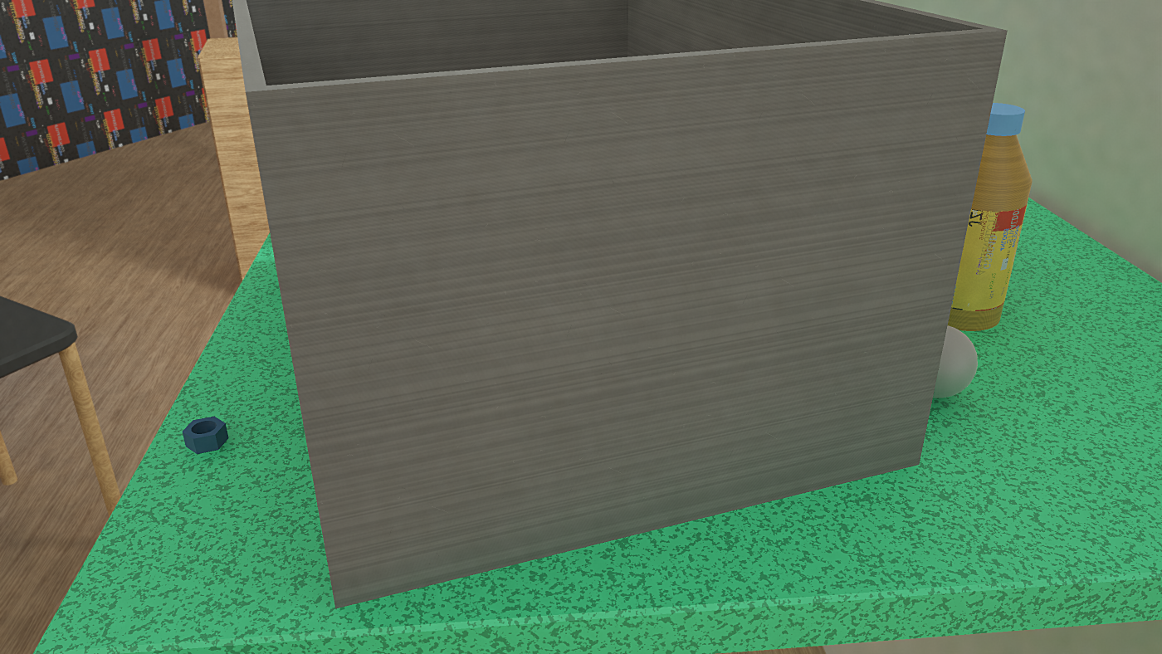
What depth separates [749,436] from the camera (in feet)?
1.411

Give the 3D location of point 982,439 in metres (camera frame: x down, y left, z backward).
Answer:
(0.061, -0.219, -0.501)

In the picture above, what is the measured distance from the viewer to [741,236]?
37.9 cm

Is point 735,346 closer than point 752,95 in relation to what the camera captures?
No

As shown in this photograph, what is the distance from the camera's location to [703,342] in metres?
0.396

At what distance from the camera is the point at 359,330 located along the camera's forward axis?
339 mm

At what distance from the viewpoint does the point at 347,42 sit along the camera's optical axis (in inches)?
26.23

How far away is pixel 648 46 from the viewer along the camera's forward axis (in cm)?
70.2

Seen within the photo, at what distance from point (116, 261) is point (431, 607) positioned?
2.947m

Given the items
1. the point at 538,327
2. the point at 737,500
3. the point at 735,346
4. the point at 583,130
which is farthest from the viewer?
the point at 737,500

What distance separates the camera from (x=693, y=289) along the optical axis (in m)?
0.382

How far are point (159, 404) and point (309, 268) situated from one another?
2.082 meters

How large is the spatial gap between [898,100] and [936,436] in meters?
0.210

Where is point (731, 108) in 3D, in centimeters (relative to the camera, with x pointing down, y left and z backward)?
(-8.4, -5.8, -35.1)

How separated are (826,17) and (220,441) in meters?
0.396

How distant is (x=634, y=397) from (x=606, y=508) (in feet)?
0.191

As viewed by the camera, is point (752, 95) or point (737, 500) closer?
point (752, 95)

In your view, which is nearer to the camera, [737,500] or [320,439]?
[320,439]

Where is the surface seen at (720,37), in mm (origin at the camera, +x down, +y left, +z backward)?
(-187, -91, -593)

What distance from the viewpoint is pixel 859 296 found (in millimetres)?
415

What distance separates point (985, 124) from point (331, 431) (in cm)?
30.3

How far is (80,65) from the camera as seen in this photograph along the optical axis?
3.840 metres

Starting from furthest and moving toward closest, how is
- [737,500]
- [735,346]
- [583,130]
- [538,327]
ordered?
1. [737,500]
2. [735,346]
3. [538,327]
4. [583,130]
